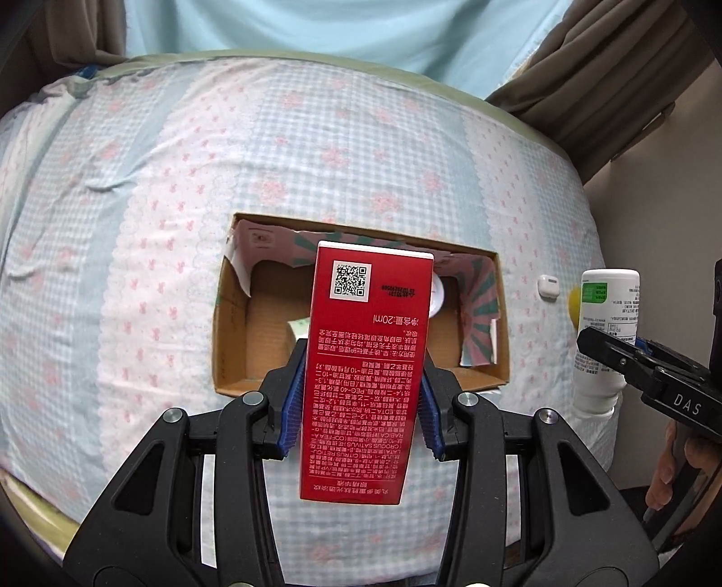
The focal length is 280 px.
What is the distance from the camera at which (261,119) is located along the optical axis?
398 millimetres

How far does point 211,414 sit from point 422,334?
0.248 feet

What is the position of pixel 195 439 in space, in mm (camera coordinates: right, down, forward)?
(-49, 48, 61)

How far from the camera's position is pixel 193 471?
0.055 m

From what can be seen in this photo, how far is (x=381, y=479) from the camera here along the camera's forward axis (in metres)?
0.086

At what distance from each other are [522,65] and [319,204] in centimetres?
81.0

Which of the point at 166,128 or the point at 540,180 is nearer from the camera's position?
the point at 166,128

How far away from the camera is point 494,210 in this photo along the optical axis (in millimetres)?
470

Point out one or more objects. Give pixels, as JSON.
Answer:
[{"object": "pale blue curtain", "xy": [315, 27]}]

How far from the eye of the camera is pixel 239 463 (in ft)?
0.170

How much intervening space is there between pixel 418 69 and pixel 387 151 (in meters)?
0.554

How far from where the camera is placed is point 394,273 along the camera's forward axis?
0.297 ft

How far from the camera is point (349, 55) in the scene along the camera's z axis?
0.668 meters

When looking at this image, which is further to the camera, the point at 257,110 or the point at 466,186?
the point at 466,186

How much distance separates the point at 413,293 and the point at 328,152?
385 millimetres

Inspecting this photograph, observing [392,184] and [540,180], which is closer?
[392,184]

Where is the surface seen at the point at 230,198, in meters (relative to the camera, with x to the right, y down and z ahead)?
(-0.182, -0.109, 0.348)

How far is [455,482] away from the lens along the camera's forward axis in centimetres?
31.1
